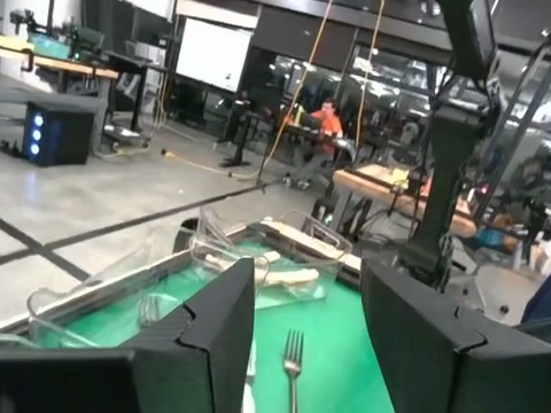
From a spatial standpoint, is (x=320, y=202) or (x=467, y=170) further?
(x=320, y=202)

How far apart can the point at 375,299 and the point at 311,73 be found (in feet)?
14.797

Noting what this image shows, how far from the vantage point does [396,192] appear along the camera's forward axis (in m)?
1.923

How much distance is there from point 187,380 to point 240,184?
12.876 feet

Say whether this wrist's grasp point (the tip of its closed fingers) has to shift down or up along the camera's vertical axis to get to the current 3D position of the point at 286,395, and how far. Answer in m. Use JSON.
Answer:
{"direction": "down", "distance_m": 0.198}

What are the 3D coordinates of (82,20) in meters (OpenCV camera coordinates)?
(-1.845, -1.778, 3.516)

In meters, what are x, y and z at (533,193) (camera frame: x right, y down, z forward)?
(1.346, -0.069, 1.933)

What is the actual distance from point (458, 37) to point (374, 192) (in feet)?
4.918

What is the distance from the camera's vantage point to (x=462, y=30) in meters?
0.429

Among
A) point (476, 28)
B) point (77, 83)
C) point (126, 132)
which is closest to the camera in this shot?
point (476, 28)

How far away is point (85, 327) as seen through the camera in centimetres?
42.3

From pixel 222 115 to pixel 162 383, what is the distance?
5.321 m

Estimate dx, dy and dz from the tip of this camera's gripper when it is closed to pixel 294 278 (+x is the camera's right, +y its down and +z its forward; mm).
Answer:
(24, 107, 550)

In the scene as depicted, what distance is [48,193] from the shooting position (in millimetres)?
2467

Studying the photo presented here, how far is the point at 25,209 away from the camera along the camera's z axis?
218.9 cm

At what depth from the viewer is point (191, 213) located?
113.33 inches

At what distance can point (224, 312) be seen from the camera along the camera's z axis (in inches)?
2.79

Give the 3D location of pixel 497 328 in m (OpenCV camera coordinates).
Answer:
(0.039, 0.021, 0.065)

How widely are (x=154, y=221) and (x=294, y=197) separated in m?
1.819

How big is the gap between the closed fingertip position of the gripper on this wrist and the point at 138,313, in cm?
42.0

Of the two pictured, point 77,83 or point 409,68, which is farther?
point 409,68

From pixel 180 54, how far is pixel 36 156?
2.698 meters

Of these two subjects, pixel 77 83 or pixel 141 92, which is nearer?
pixel 77 83

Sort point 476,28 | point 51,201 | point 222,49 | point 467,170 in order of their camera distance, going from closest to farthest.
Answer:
point 476,28 → point 467,170 → point 51,201 → point 222,49

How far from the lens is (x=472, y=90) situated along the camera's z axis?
0.525m

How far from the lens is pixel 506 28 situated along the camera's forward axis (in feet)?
13.058

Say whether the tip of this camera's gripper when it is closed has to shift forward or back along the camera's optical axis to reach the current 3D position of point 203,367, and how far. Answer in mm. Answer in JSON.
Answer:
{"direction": "back", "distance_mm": 53}
